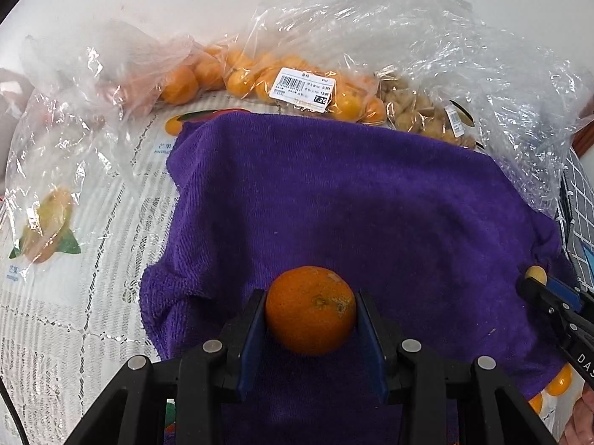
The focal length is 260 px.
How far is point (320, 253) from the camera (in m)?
0.15
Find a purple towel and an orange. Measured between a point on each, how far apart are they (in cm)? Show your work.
Purple towel: at (357, 212), depth ≈ 17.6 cm
Orange: at (310, 309), depth ≈ 9.8 cm
Offset across the image ≈ 5.4 cm
Depth offset = 17.6 − 9.8 = 7.8 cm
Total distance = √(offset across the image² + depth offset²) = √(5.4² + 7.8²) = 9.5 cm
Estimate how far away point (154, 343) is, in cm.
8.8
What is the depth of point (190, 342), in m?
0.09
